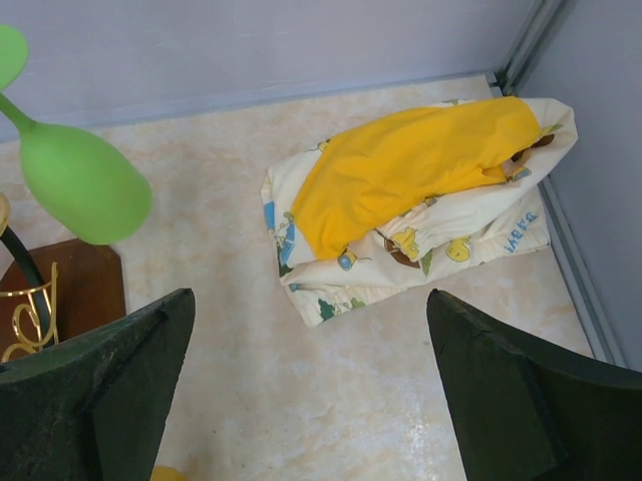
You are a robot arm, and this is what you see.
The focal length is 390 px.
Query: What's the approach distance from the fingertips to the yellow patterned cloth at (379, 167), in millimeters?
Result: 264 mm
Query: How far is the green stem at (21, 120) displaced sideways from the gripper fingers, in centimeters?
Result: 20.4 cm to the left
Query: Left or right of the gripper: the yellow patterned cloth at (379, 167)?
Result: right
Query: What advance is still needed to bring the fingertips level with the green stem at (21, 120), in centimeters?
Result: 16.0 cm
